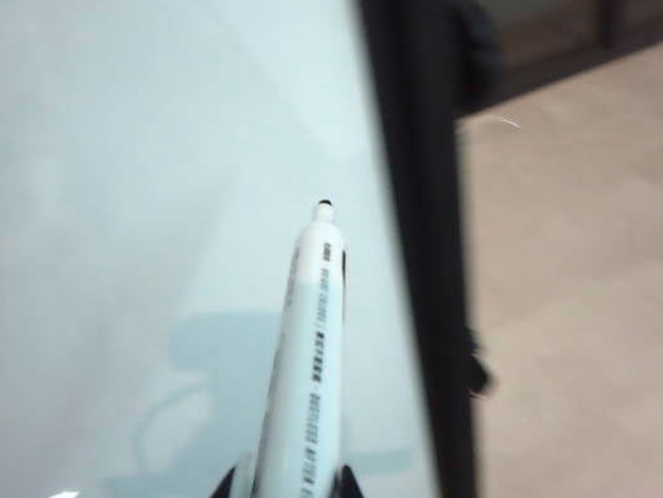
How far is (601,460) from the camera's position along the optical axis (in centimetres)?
118.8

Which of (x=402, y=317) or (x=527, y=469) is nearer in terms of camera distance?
(x=402, y=317)

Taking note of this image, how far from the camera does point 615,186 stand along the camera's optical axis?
1.767m

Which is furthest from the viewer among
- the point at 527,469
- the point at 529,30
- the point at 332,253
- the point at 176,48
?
the point at 529,30

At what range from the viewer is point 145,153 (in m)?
0.218

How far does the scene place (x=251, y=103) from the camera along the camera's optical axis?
8.62 inches

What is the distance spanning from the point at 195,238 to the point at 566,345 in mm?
1343

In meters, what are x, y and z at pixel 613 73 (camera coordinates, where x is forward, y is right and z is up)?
(2.181, 1.075, 0.668)

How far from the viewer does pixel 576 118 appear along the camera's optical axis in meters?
2.043

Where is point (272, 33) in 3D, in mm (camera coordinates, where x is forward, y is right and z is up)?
(205, -21, 76)

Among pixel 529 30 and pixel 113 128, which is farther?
pixel 529 30

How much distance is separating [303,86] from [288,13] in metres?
0.028

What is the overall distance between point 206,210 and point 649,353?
139.4 cm

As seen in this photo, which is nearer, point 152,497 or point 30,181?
point 30,181

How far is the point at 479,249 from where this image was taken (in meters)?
1.694

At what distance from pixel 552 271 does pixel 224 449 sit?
141.0 centimetres

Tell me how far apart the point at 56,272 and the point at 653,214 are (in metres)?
1.768

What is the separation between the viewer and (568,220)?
170.5cm

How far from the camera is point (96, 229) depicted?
23.1 centimetres

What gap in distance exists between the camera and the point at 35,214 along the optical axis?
0.219 meters

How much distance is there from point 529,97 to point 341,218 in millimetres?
2129

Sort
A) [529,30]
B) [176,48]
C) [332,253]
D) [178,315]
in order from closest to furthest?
[332,253] < [176,48] < [178,315] < [529,30]

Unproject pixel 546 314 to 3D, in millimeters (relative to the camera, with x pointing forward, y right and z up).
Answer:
(1483, 559, -169)
